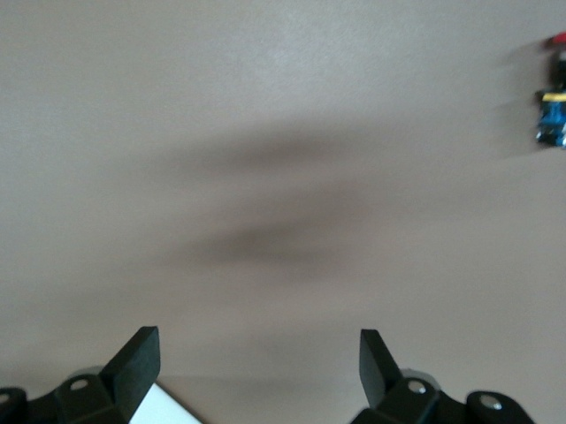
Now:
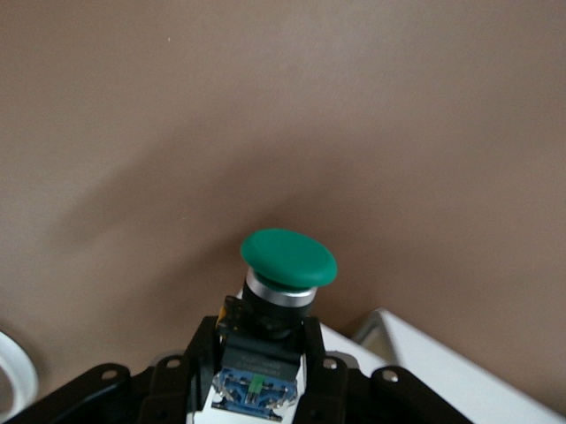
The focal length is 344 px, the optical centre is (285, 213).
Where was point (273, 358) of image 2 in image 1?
moved
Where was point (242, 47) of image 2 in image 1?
[35, 96]
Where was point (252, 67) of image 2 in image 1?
[43, 120]
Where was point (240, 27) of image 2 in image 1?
[34, 76]
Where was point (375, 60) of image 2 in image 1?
[171, 154]
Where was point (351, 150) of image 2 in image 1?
[136, 231]
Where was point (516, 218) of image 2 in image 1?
[287, 337]
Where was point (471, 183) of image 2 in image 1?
[250, 295]
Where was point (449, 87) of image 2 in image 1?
[240, 201]
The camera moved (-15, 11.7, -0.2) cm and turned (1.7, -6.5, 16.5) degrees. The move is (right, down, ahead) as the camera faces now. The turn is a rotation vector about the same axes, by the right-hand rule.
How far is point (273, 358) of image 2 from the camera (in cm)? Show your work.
Same point in image 1: it moved, so can't triangulate
Estimated depth ≈ 13.7 cm
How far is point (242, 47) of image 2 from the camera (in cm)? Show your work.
Same point in image 1: (35, 96)
Lens distortion: small
Without the rotation = (35, 96) rotated by (-1.7, 6.5, -16.5) degrees = (72, 179)
Shift in x = 72 - 242 = -170 px
Pixels from centre = 72 - 285 = -213 px
Depth = (focal length * move right - pixels from centre * move ahead) / shift = (344 * (-15) - (-213) * (-0.2)) / (-170) = (-5160 - 42.6) / (-170) = -5202.6 / (-170) = 30.6 cm
